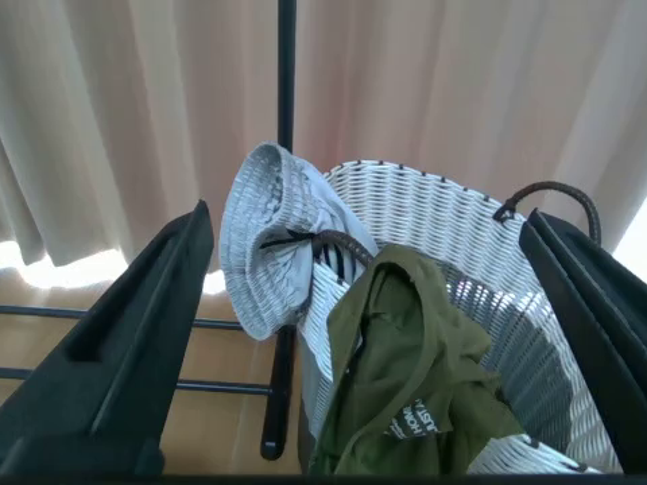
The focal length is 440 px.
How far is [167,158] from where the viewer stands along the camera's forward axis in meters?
0.942

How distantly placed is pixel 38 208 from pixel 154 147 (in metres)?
0.317

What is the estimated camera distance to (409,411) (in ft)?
1.107

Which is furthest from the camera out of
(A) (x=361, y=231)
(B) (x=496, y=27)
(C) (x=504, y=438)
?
(B) (x=496, y=27)

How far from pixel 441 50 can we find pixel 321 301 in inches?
22.55

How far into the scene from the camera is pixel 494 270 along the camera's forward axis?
0.666m

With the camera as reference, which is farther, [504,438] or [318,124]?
[318,124]

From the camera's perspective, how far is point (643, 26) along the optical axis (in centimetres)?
74.6

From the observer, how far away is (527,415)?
643 millimetres

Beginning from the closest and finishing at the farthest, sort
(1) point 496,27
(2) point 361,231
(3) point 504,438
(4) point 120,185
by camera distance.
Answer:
(3) point 504,438, (2) point 361,231, (1) point 496,27, (4) point 120,185

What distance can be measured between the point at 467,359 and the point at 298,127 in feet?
2.003

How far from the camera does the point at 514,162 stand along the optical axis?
922 millimetres

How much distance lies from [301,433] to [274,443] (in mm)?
58

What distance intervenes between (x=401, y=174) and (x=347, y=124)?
225mm

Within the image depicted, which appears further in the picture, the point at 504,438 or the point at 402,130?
the point at 402,130

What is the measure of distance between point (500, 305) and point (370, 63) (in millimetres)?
492

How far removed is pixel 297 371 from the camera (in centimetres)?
88.1

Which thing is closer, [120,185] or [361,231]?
[361,231]

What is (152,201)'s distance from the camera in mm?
1022

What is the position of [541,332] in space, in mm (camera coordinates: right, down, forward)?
(320, 132, 627)

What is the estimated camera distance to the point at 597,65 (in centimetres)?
78.9

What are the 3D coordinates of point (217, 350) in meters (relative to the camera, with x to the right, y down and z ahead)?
(-0.222, 0.231, 0.935)

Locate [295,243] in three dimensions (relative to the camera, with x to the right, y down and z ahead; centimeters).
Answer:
(-2.5, 0.1, 42.4)
